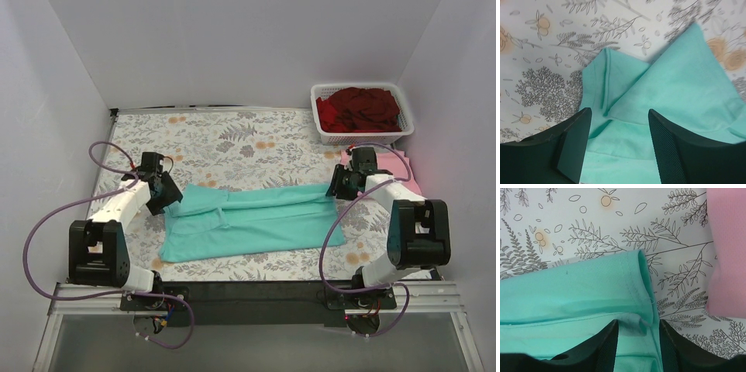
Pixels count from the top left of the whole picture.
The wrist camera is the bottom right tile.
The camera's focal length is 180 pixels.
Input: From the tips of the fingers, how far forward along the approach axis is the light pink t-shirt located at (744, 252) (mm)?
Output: The light pink t-shirt located at (744, 252): 13 mm.
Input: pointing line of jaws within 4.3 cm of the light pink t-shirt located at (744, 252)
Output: No
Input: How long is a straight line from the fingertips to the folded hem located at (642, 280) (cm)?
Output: 3.6 cm from the fingertips.
